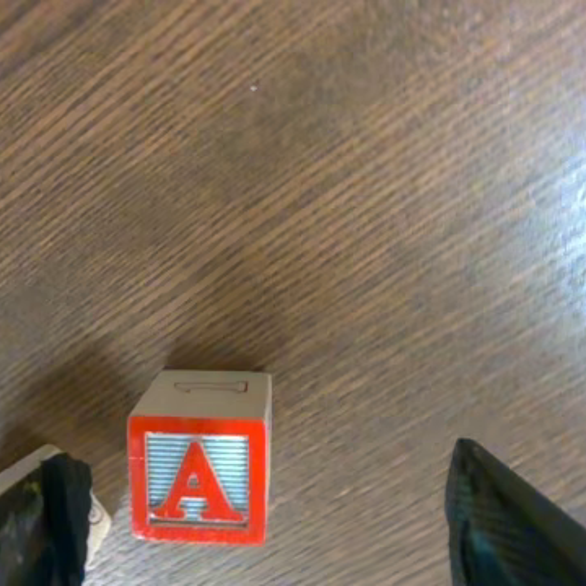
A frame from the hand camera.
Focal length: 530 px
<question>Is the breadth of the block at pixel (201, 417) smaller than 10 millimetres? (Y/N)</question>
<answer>N</answer>
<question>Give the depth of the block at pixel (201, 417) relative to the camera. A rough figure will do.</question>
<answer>112 millimetres</answer>
